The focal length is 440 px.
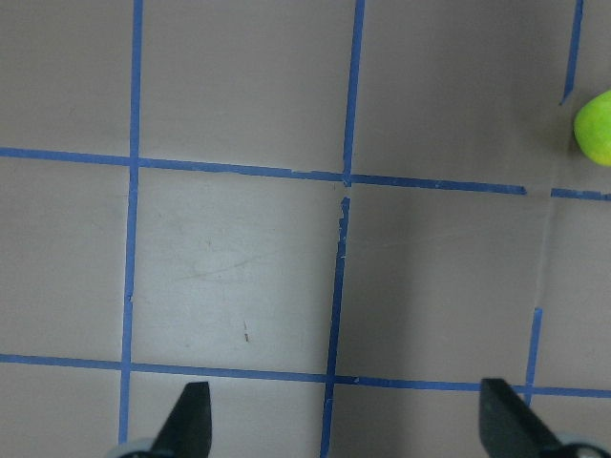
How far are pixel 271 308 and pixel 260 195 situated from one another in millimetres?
132

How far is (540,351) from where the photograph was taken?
0.528m

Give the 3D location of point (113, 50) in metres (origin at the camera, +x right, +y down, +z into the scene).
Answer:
(-0.213, -0.197, 0.482)

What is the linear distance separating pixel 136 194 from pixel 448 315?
1.266ft

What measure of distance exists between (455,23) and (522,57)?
0.277 feet

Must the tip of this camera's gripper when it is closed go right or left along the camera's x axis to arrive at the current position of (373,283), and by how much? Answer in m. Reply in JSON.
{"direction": "right", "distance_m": 0.064}

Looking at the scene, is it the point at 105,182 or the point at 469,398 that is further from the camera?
the point at 469,398

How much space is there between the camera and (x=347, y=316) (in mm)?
519

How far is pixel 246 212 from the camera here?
0.503m

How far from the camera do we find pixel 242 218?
504 mm

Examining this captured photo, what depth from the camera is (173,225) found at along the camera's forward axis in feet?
1.650

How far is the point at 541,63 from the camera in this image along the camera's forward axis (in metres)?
0.494

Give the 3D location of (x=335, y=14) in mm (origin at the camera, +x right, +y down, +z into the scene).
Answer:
(30, -236, 483)

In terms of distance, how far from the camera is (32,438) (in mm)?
525

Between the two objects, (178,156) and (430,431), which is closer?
(178,156)

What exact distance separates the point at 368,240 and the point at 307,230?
70 mm

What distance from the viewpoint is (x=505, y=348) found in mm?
527

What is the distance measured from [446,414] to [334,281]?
213mm

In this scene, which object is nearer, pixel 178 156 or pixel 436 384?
pixel 178 156

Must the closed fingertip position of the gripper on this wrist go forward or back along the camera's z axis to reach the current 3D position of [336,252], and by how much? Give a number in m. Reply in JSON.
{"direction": "forward", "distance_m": 0.350}

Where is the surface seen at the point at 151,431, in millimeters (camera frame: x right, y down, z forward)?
(-187, 240, 528)

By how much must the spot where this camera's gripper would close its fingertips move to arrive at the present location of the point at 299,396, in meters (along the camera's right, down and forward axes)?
(-0.023, 0.140, 0.367)

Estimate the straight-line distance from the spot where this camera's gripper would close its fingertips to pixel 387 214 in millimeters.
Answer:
364

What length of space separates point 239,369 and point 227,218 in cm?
18.0

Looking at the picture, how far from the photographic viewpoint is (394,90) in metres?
0.493
